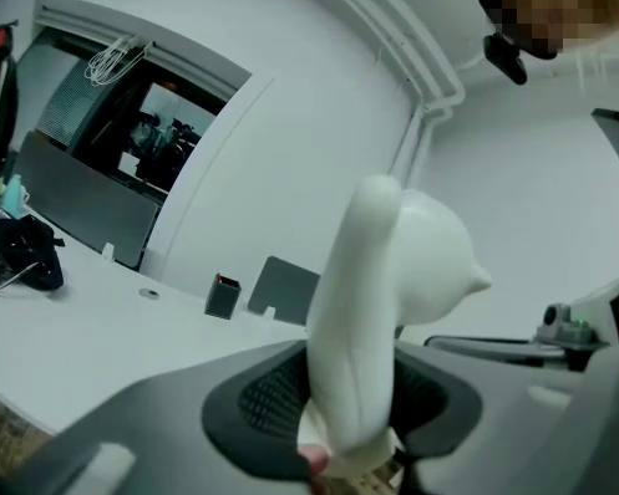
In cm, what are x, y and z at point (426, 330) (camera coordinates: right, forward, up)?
(64.7, 88.0, -47.3)

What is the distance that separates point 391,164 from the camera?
126.6 centimetres

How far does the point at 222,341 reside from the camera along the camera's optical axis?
1.521ft

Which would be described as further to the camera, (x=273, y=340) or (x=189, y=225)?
(x=189, y=225)

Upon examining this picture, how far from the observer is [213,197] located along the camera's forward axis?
814 mm

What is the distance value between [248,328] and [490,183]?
1558mm

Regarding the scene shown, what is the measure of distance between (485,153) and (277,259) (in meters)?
1.58

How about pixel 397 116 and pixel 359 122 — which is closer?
pixel 359 122

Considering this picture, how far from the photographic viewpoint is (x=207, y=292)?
853mm

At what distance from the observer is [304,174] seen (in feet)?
3.26

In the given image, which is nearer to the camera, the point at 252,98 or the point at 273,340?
the point at 273,340

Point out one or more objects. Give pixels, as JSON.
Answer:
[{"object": "figurine", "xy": [369, 315]}]

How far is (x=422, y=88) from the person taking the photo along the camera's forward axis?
1.17 meters

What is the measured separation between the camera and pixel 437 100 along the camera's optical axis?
114.0 cm

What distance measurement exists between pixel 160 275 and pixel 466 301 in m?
1.51

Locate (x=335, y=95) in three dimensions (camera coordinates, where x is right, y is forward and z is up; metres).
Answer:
(0.142, 1.001, 0.982)

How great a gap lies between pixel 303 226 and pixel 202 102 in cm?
104.0

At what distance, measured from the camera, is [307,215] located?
1.03 metres
